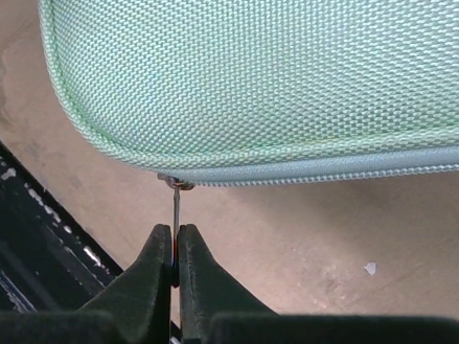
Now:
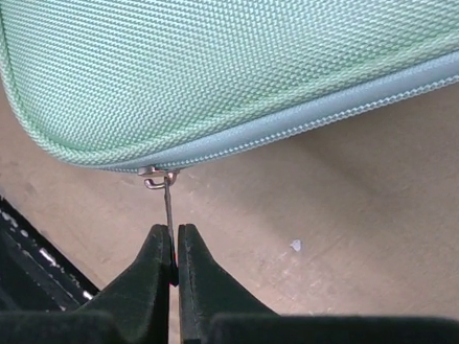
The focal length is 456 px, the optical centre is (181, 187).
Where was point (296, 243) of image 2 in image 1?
[371, 266]
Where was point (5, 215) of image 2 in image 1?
[47, 209]
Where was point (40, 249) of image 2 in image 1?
[84, 247]
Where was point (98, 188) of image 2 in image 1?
[153, 189]
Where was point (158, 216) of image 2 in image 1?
[217, 225]
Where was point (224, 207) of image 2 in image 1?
[292, 221]
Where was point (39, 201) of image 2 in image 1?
[85, 196]
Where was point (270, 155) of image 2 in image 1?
hidden
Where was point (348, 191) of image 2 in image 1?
[436, 217]
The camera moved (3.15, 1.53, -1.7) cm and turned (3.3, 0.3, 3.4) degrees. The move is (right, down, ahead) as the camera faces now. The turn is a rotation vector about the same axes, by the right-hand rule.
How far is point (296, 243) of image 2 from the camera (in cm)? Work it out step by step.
Match in image 1: (371, 266)
Lens distortion: small
With the camera's turn undone = (371, 266) rotated by (-3.3, -0.3, -3.4) degrees = (375, 282)
Parallax in x = 375 - 296 = 79 px
Pixels from centre = 375 - 181 = 194 px
Depth = (focal length * move right - pixels from centre * move ahead) / parallax = (456 * 3.15 - 194 * (-1.7)) / 79 = (1436.4 - (-329.8)) / 79 = 1766.2 / 79 = 22.4 cm
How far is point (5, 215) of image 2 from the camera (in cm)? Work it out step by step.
Match in image 1: (47, 209)
Lens distortion: small
With the camera's turn undone = (47, 209) rotated by (-3.3, -0.3, -3.4) degrees = (46, 244)
Parallax in x = 46 - 5 = 41 px
Pixels from centre = 46 - 181 = -135 px
Depth = (focal length * move right - pixels from centre * move ahead) / parallax = (456 * 3.15 - (-135) * (-1.7)) / 41 = (1436.4 - 229.5) / 41 = 1206.9 / 41 = 29.4 cm
